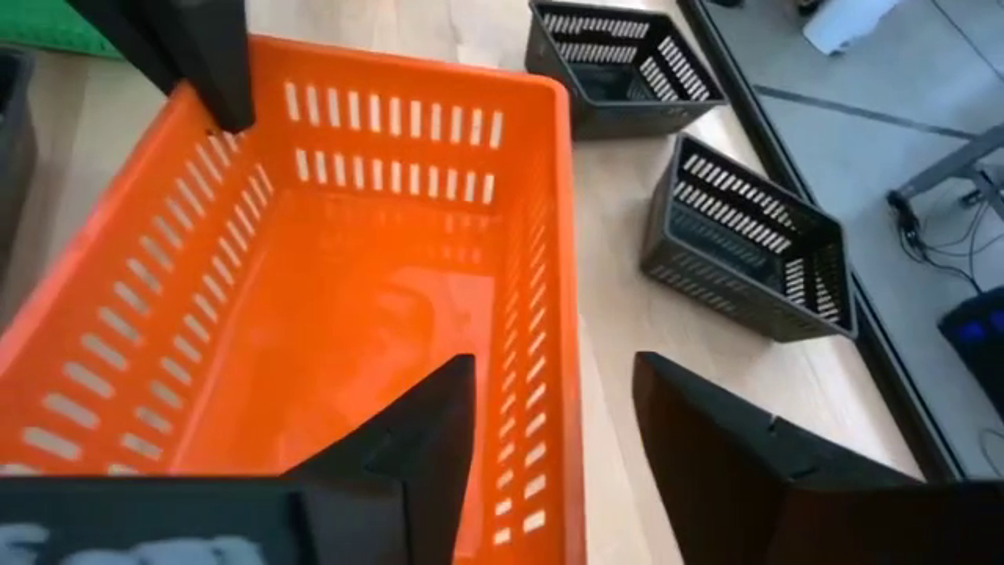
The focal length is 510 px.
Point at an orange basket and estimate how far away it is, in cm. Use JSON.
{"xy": [308, 253], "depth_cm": 19.2}
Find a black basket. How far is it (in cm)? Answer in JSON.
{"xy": [744, 248], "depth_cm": 41.7}
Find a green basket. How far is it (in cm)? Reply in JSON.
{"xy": [36, 32], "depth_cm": 27.3}
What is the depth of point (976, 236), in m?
2.281
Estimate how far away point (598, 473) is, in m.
0.279
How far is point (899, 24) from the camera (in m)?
3.343
